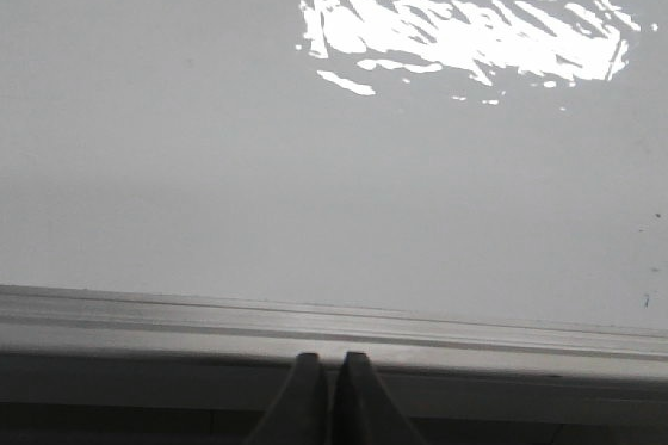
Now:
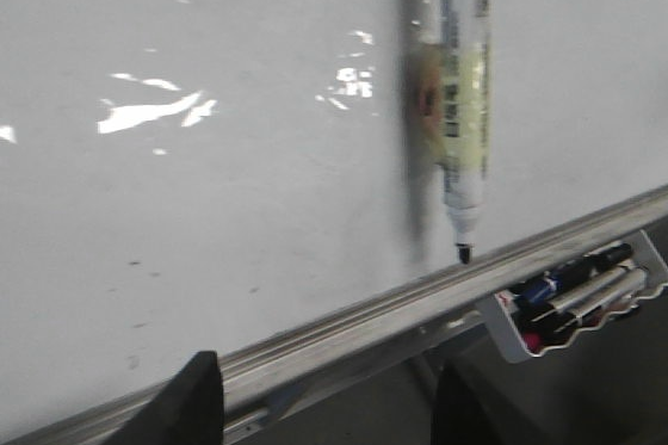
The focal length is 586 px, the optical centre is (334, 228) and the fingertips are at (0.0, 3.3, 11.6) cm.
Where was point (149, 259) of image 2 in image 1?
out of view
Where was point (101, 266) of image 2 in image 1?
[637, 208]
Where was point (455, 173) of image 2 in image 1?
out of view
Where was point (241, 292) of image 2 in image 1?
out of view
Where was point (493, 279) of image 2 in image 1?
out of view
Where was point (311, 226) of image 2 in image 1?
out of view
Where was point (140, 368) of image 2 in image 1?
[651, 308]
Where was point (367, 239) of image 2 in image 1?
out of view
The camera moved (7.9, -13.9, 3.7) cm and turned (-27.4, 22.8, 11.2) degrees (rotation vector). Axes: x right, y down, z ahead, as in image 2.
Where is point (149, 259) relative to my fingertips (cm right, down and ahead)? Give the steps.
In image 1: out of view, so can't triangulate
Estimated depth ≈ 18.3 cm
Right of the camera = (x - centre x) × depth / focal length = (149 - 334) × 18.3 / 586 = -5.8 cm
Down from the camera = (y - centre y) × depth / focal length = (259 - 228) × 18.3 / 586 = 1.0 cm
From the fingertips = (right, down, depth) - fingertips = (-5.8, 1.0, 18.3) - (0.0, 3.3, 11.6) = (-5.8, -2.3, 6.7) cm
Would closing now pinch that exact spot? no
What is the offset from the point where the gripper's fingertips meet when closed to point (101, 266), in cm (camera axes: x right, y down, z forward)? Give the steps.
In image 1: (637, 208)
Lens distortion: small
With the camera's turn undone = (637, 208) rotated by (27.4, -22.8, -11.2) degrees = (364, -123)
Disparity in y = -123 - 266 = -389 px
Pixels from centre = -123 - 228 = -351 px
Depth = (focal length × move down - pixels from centre × move ahead) / disparity = (586 × (-13.9) - (-351) × 3.7) / (-389) = (-8145.4 - (-1298.7)) / (-389) = -6846.7 / (-389) = 17.6 cm
Right of the camera = (x - centre x) × depth / focal length = (101 - 334) × 17.6 / 586 = -7.0 cm
Down from the camera = (y - centre y) × depth / focal length = (266 - 228) × 17.6 / 586 = 1.1 cm
From the fingertips = (right, down, depth) - fingertips = (-7.0, 1.1, 17.6) - (0.0, 3.3, 11.6) = (-7.0, -2.2, 6.0) cm
Would closing now pinch that exact spot? no
